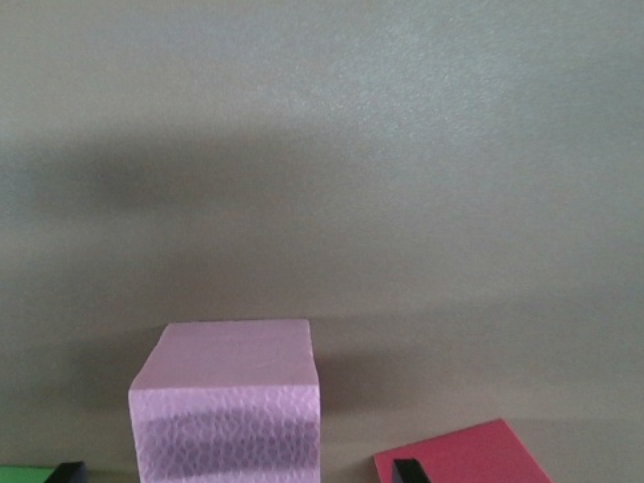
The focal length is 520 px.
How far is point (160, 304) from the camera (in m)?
0.216
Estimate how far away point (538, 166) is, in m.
0.197
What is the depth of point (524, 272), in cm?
20.9
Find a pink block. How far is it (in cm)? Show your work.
Position in the image: (234, 444)
Endpoints: (133, 436), (318, 431)
Apparent span = √((318 − 133)² + (436 − 431)²) = 185 px
Physical span ≈ 5.8 cm
Distance = focal length × physical span / apparent span = 520 × 5.8 / 185 = 16.3 cm
